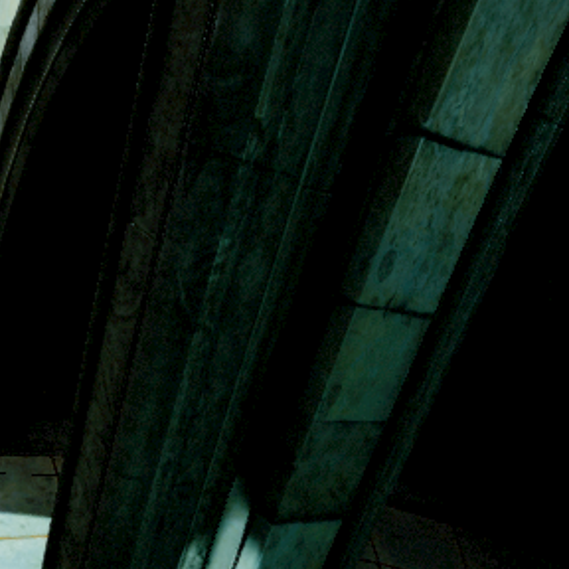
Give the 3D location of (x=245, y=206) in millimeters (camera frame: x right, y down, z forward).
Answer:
(-112, -193, 1814)

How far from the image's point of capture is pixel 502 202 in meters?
2.17

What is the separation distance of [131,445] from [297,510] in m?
0.60

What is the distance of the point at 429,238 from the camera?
191cm

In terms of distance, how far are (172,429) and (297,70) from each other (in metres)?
1.06

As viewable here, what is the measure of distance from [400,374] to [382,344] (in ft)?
0.52

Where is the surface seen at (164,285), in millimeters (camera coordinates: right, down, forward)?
(-347, 17, 1833)

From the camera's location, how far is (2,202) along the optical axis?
4176 millimetres

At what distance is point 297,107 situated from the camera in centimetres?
178

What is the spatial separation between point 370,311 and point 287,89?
0.63 metres

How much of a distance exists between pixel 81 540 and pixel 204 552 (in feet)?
2.34

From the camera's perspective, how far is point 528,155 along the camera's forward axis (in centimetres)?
220

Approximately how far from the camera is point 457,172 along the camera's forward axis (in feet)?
6.16

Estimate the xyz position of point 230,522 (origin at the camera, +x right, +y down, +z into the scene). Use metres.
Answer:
(-0.19, 0.85, 2.11)

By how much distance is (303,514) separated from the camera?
6.80ft

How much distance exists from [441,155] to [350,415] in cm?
79

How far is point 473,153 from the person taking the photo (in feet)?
6.17

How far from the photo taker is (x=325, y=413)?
1948 millimetres
